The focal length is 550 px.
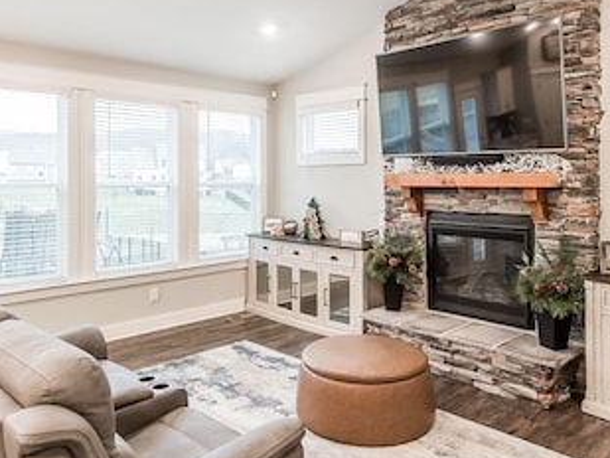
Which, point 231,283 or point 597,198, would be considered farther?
point 231,283

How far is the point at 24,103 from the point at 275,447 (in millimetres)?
3883

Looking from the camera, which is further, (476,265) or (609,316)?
(476,265)

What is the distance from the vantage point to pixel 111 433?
1559 millimetres

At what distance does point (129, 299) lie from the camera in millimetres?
5204

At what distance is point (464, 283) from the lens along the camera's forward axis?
14.9 ft

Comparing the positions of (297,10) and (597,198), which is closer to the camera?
(597,198)

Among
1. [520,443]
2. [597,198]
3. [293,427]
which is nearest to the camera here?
[293,427]

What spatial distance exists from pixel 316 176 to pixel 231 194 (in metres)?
0.98

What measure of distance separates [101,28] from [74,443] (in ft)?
12.4

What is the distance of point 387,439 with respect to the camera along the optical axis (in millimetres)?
3065

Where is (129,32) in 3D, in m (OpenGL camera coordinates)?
(-1.46, 1.64, -4.42)

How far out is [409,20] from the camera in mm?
4684

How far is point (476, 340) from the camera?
400 cm

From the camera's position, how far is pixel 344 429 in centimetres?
308

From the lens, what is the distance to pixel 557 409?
3.59 metres

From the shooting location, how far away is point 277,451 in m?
1.83

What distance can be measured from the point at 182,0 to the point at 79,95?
138cm

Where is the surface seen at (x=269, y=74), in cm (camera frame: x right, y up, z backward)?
(-38, 169, -578)

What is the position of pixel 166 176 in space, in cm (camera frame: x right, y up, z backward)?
(-138, 54, -547)

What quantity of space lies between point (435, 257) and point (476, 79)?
1544mm

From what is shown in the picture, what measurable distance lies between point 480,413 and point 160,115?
3.84 meters

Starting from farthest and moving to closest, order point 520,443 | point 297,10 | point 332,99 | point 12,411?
point 332,99, point 297,10, point 520,443, point 12,411
